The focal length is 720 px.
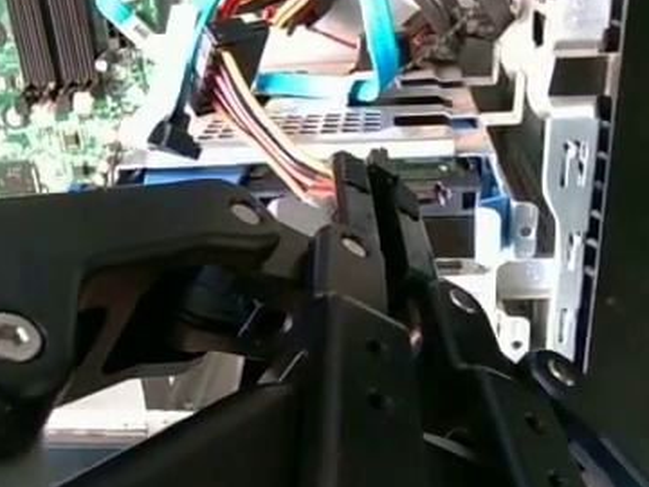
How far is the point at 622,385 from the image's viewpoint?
0.192 meters

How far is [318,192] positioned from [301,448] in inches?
3.30

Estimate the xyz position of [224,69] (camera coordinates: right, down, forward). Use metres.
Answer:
(-0.022, -0.039, 0.160)

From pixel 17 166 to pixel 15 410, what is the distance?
31.3 cm

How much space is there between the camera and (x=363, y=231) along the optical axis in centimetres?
13.4

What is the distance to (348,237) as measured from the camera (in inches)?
5.02

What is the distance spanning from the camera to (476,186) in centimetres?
19.5

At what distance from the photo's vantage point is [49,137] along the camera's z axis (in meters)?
0.343

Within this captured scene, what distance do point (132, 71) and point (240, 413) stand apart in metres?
0.274

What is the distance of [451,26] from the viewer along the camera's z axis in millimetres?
258

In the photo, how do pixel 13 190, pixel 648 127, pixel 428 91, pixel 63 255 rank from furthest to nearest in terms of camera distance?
pixel 13 190 > pixel 428 91 > pixel 648 127 > pixel 63 255

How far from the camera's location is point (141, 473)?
0.068m

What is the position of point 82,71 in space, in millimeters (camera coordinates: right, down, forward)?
(-110, -78, 322)

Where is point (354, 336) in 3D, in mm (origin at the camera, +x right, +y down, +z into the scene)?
(4, 12, 95)

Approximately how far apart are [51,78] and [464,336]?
0.267 metres

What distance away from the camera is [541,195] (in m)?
0.180

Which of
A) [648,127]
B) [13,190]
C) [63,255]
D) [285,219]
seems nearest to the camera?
[63,255]

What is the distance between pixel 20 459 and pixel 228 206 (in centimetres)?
5.4

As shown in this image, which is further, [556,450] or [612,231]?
[612,231]

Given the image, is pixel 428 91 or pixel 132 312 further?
pixel 428 91

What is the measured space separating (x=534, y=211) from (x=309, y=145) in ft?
0.220

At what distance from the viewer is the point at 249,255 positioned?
115 millimetres

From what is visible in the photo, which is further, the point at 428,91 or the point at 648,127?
the point at 428,91
